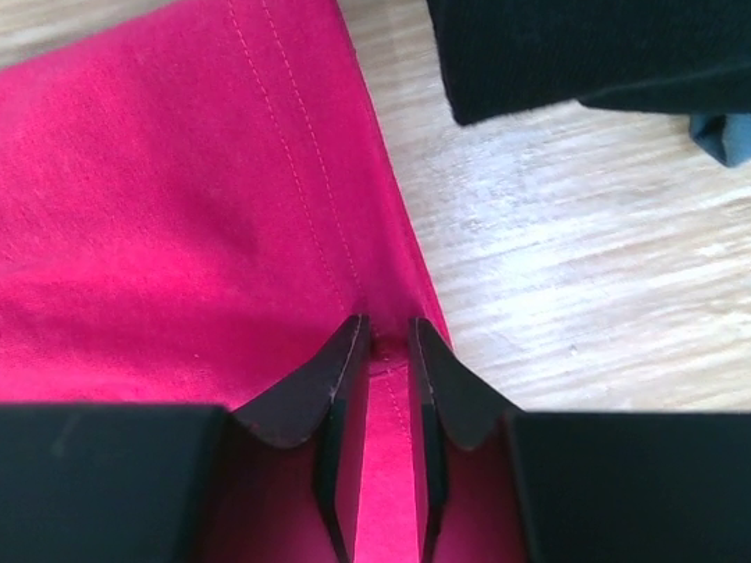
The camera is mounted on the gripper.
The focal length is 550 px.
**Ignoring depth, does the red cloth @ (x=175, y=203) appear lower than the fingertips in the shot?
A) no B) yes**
A

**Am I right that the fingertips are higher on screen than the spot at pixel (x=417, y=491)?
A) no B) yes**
B

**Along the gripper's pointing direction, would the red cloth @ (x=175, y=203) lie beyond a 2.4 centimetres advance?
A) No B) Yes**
A

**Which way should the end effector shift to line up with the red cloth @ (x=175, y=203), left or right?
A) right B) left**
B

